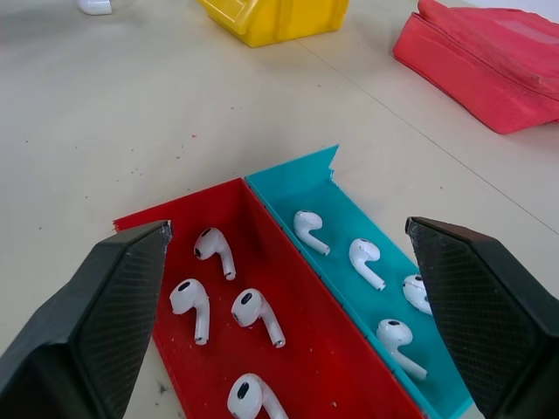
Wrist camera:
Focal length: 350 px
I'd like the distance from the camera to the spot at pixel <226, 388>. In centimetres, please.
Somewhere near 15.5 centimetres.
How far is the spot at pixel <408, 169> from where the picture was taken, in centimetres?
The spot at pixel <408, 169> sits about 28.2 centimetres away.
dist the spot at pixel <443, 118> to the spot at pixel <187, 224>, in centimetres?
Around 28.1 centimetres, point to point.
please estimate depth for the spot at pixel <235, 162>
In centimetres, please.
Approximately 25.8 centimetres.
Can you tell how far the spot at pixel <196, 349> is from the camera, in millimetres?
Roughly 164 millimetres from the viewpoint.
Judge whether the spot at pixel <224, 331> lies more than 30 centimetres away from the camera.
No
